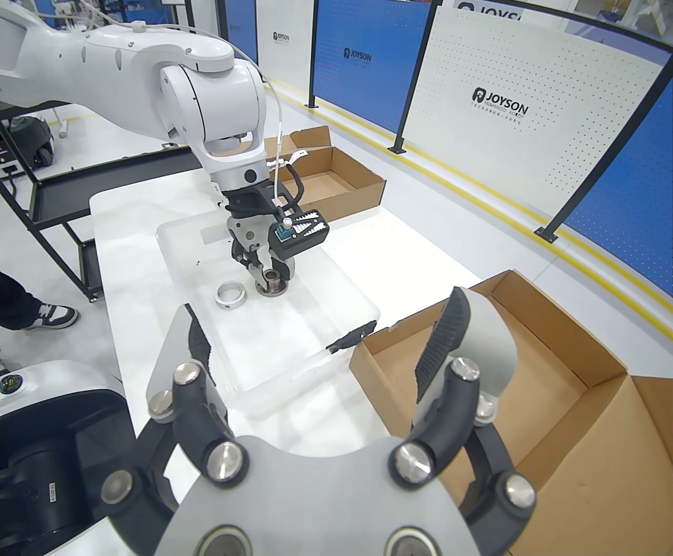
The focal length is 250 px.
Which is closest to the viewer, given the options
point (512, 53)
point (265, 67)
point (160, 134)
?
point (160, 134)

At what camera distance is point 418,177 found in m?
2.13

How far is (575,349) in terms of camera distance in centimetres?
36.1

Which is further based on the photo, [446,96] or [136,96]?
[446,96]

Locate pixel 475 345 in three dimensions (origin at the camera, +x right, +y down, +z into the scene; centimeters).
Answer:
(4.7, 2.1, 8.1)

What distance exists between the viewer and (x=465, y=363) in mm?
80

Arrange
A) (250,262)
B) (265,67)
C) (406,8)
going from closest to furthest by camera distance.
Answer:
(250,262)
(406,8)
(265,67)

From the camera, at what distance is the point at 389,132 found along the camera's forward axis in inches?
92.38

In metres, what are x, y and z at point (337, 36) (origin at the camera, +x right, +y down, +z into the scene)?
(0.073, -2.222, 2.152)

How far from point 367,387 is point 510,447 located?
0.19 m

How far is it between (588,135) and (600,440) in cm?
192.3

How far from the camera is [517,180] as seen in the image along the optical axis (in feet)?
5.77

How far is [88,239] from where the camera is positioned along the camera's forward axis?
1.36m

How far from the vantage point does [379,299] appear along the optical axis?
1.445 ft

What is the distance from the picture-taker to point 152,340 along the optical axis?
0.36 meters

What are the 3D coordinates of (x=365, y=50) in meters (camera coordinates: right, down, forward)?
(0.313, -1.968, 2.044)

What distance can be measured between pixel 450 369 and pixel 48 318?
1.57 metres

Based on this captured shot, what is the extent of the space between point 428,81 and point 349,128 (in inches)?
35.31

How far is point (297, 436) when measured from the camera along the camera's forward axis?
0.969 feet

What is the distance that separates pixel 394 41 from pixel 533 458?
2.61 meters

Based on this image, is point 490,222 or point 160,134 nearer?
point 160,134

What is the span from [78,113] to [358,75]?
3.28 meters

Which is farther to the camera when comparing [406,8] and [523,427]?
[406,8]
